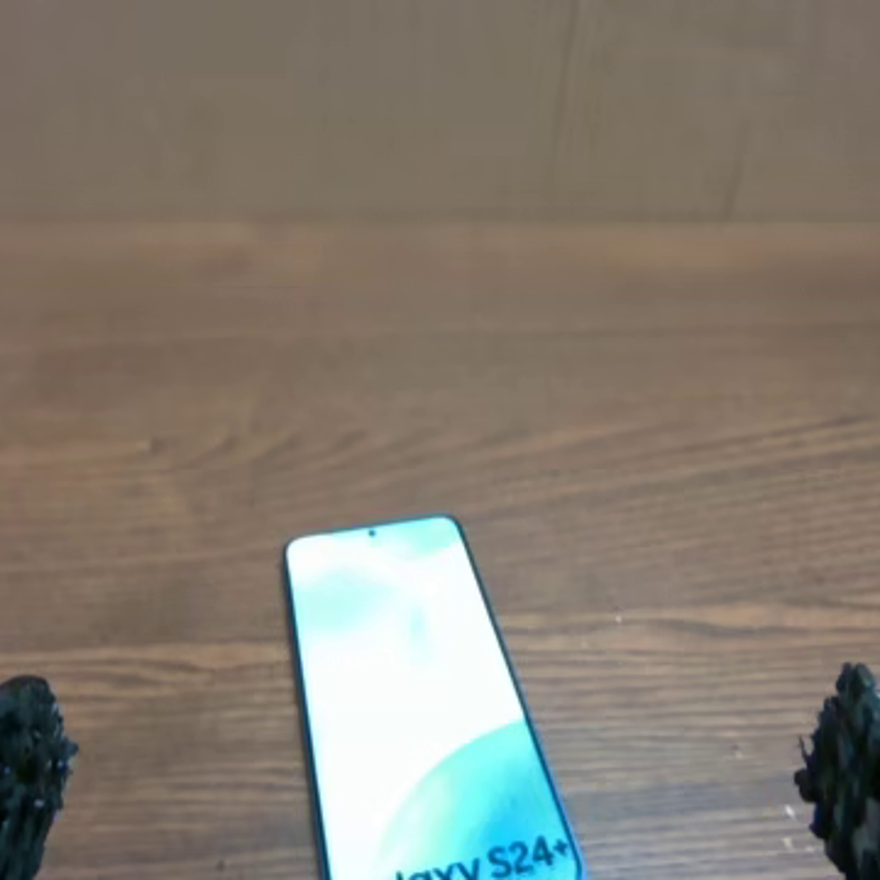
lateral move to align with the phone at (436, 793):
0.4 cm left
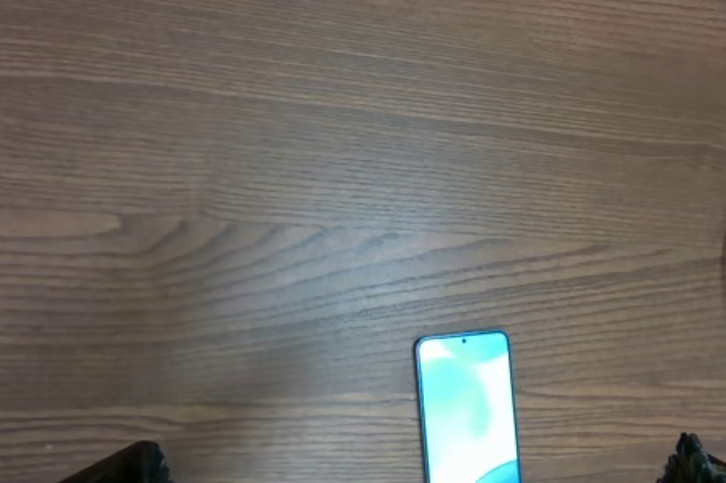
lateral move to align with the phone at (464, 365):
3.1 cm right
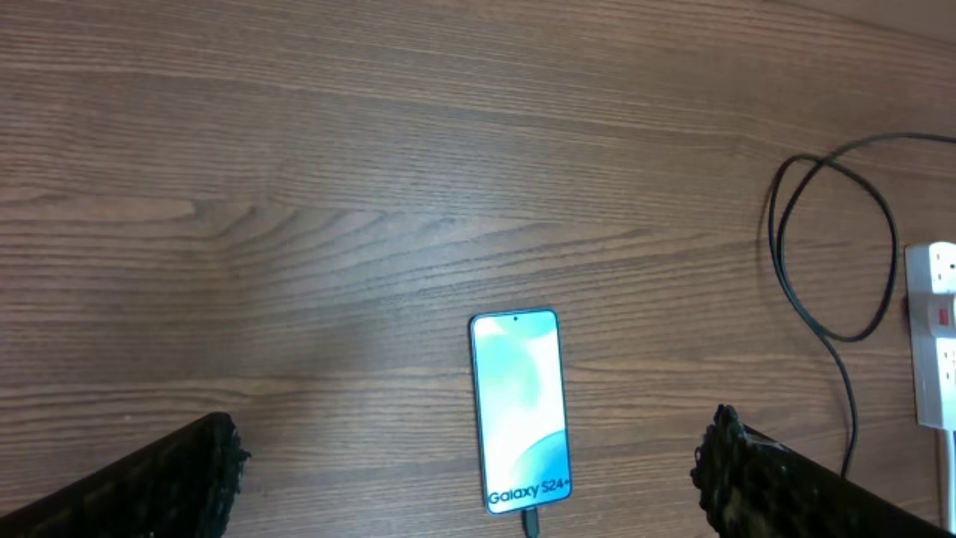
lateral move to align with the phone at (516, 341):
3.1 cm right
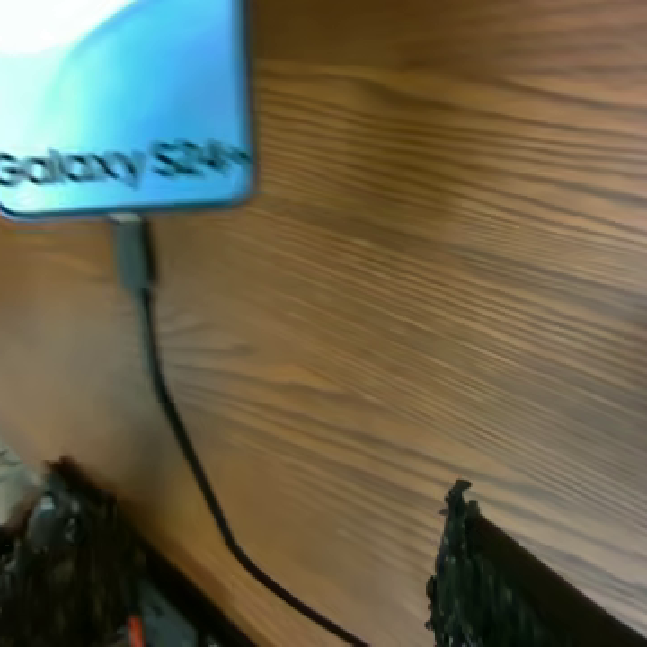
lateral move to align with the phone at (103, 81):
4.7 cm left
